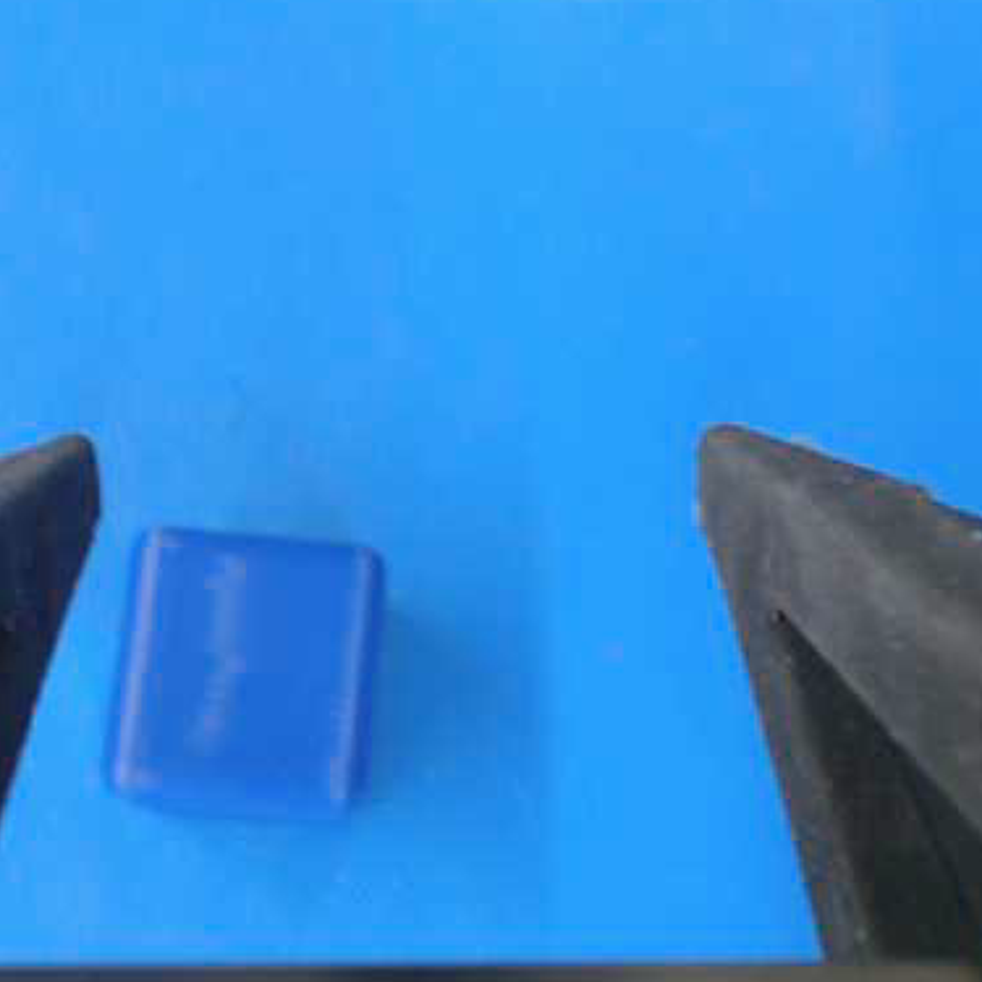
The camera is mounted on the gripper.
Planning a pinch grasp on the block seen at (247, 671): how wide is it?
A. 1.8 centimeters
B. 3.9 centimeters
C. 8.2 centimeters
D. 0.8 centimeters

B

